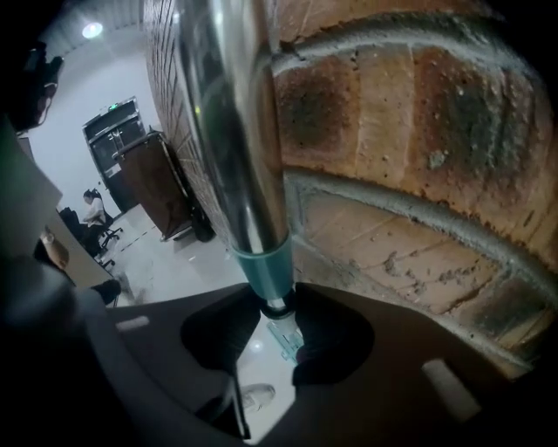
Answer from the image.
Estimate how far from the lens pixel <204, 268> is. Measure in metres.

1.076 metres

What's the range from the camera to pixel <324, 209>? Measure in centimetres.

7.4 centimetres

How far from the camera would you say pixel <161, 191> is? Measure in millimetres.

912 millimetres

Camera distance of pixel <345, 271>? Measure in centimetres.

8.8 centimetres

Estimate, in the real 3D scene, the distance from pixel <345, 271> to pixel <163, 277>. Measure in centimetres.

168.5 centimetres

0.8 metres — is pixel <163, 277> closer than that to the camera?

nope

